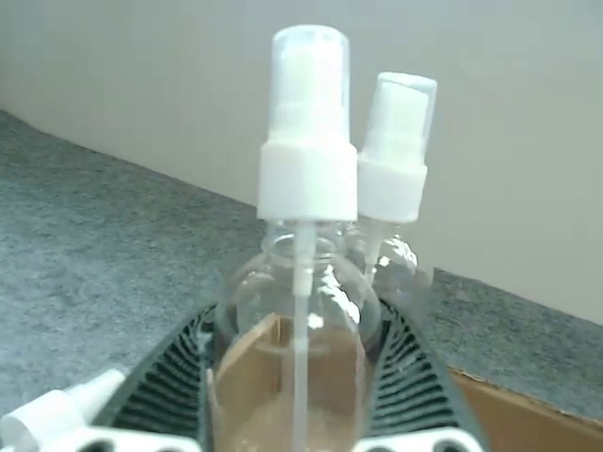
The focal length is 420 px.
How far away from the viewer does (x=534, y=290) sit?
311mm

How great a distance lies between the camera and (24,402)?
16.8cm

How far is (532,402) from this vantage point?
0.155m

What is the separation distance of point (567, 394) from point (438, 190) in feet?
0.513

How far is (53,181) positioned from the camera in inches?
14.79

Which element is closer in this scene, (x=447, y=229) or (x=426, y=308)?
(x=426, y=308)

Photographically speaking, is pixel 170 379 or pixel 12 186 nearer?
pixel 170 379

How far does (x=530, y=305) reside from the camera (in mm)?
306

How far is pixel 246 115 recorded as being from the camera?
37.9 cm

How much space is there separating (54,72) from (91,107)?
66 millimetres

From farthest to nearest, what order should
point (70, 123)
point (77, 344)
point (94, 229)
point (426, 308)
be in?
point (70, 123)
point (94, 229)
point (426, 308)
point (77, 344)

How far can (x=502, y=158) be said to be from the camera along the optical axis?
11.65 inches

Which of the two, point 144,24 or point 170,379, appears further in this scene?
point 144,24

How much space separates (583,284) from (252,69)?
0.996ft

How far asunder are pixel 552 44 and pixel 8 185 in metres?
0.421

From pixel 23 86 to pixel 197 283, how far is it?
420mm

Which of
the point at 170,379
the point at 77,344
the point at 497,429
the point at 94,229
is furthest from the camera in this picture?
the point at 94,229

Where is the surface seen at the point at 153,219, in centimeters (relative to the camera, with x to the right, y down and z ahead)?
(-12.6, -0.5, 33.7)

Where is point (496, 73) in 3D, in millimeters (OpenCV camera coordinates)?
(122, -101, 283)

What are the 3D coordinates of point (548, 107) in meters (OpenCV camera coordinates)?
(0.153, -0.077, 0.275)

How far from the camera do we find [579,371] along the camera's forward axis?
0.244 metres

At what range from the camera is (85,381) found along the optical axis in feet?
0.600

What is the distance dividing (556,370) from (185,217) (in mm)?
279
